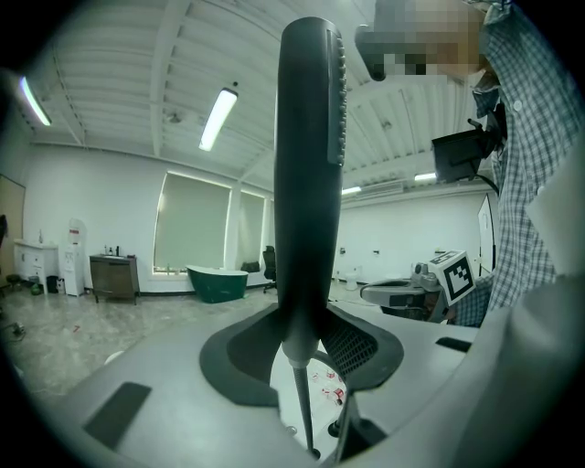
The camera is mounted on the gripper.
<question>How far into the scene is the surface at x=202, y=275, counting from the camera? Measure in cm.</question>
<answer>Roughly 217.2 cm.</answer>
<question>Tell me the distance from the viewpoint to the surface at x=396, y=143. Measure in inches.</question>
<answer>About 73.0 in.</answer>
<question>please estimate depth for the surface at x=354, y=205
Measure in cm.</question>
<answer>That's 416.7 cm.</answer>
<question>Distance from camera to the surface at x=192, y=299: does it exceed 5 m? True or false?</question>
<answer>False</answer>
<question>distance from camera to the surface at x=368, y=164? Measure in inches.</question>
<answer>The camera is 103.1 in from the surface at x=368, y=164.</answer>
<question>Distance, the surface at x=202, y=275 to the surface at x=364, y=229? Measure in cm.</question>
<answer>Estimated: 446.6 cm.</answer>
